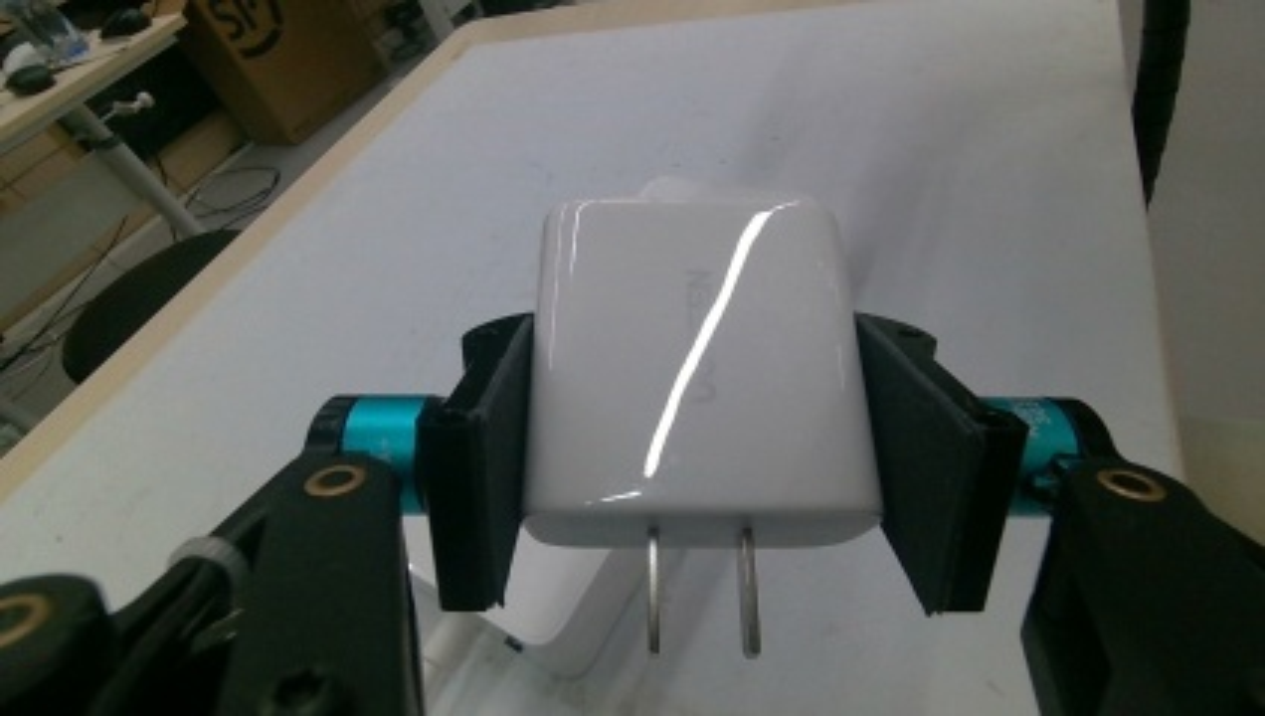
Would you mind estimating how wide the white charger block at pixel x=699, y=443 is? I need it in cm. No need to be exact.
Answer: 5 cm.
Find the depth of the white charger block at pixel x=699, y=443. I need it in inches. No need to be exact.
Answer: 4 in.
